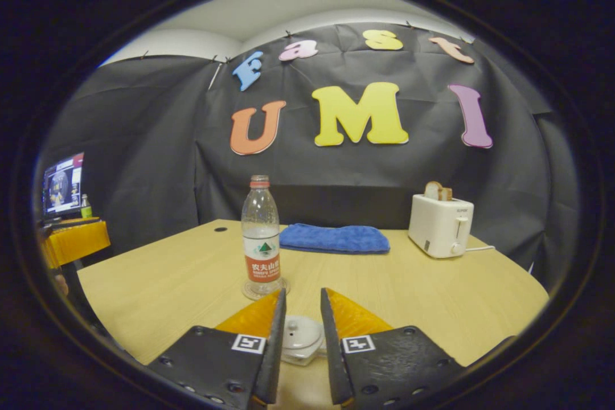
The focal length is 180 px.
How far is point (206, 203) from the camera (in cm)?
93.9
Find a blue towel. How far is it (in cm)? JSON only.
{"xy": [351, 240], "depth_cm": 50.0}
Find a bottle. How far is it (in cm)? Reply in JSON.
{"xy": [259, 215], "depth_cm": 26.6}
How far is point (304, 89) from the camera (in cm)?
67.7
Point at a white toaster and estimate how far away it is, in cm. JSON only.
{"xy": [439, 228], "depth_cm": 35.0}
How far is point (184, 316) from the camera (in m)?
0.193
